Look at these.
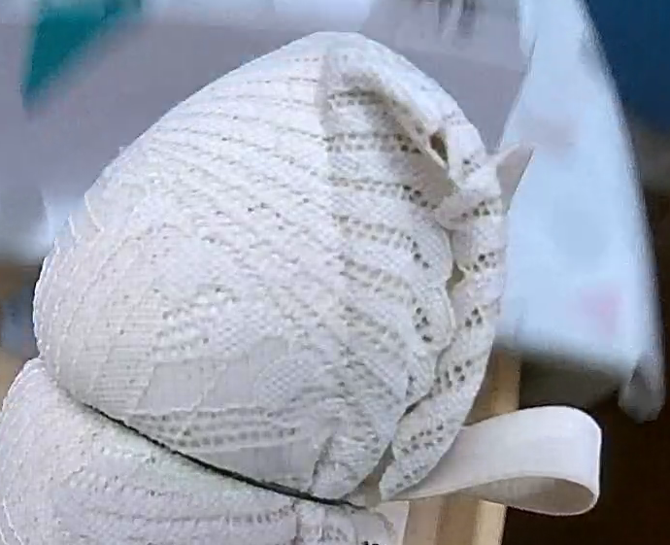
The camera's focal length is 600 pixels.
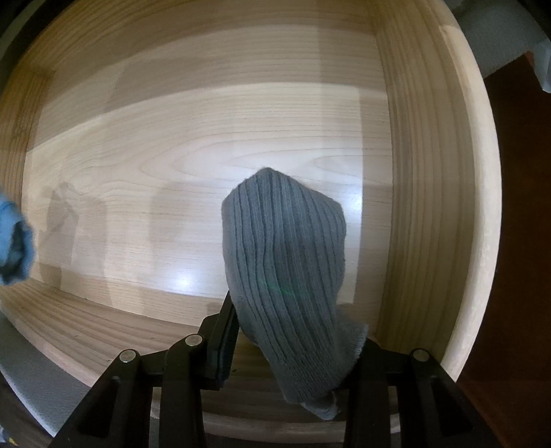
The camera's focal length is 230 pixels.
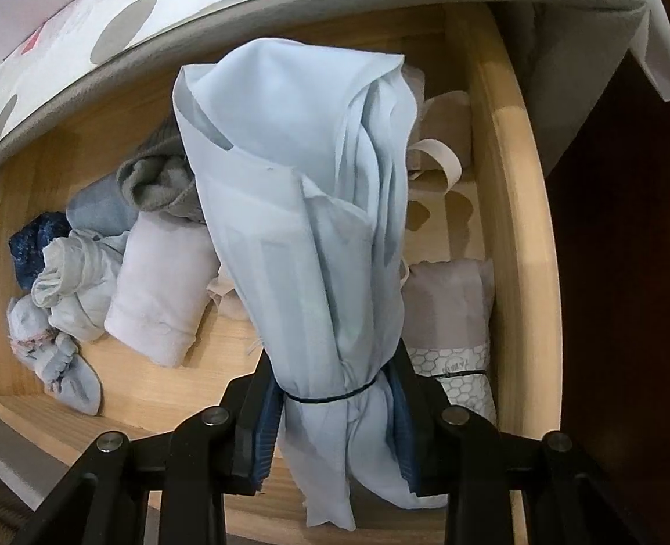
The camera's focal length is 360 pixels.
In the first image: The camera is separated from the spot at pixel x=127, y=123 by 20.4cm.
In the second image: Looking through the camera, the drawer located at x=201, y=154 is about 13.2cm away.
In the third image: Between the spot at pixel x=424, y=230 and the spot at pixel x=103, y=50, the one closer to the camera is the spot at pixel x=103, y=50.
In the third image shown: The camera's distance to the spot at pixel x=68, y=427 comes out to 17.8cm.
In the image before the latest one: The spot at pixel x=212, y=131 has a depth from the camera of 12.9cm.
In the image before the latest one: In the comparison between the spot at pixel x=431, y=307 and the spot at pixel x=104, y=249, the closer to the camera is the spot at pixel x=431, y=307.
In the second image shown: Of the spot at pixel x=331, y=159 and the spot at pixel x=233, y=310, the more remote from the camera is the spot at pixel x=331, y=159.
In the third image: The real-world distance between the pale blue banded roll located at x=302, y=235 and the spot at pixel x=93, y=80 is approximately 10.3cm.
